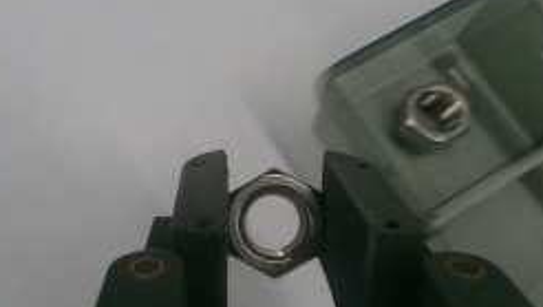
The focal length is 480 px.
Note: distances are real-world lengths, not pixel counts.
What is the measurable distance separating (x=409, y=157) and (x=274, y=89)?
5.3 cm

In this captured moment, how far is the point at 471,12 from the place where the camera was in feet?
0.516

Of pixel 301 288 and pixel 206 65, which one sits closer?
pixel 301 288

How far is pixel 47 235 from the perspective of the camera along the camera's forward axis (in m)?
0.154

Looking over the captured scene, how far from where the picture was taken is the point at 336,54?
181 mm

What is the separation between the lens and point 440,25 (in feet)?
0.503

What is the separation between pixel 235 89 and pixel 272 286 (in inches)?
2.76

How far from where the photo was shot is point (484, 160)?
171 millimetres

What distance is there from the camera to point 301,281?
6.10 inches

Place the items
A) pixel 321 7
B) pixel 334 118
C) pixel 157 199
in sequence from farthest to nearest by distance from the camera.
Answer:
pixel 321 7, pixel 157 199, pixel 334 118

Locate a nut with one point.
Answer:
(270, 224)

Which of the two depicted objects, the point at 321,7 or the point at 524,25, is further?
the point at 321,7

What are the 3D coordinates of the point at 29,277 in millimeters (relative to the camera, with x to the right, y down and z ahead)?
(-79, 41, 149)

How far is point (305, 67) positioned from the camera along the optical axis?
0.586 feet

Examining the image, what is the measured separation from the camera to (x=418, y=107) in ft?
0.551

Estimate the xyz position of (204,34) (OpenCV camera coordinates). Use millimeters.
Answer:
(-26, -45, 180)

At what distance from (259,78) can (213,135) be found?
0.090 ft
